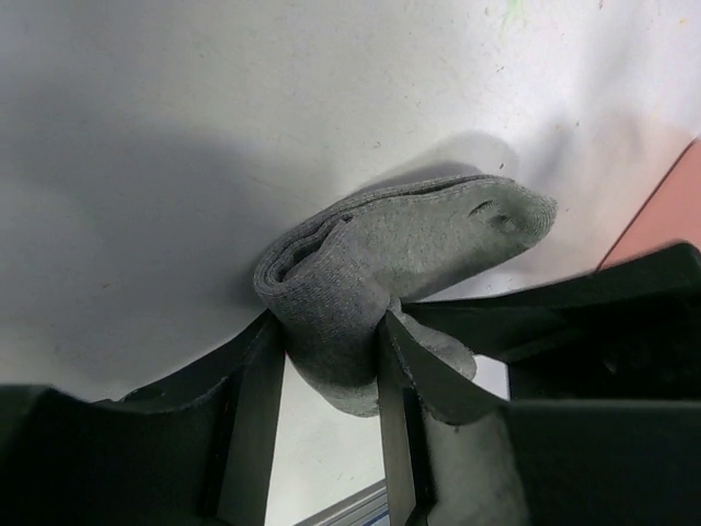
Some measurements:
**The spot at (507,334) is less than 44 cm from camera, true? True or false?**
True

**What distance is the spot at (652,20) from the camera at in centimeters? A rough figure will do.**
22 cm

**Distance of the spot at (231,500) from the lens in centimeters? A rough figure will do.**
8 cm

**Work out how far the spot at (446,172) is from the camera's viewpoint. Measure in centimeters. A rough figure will do.**
18 cm

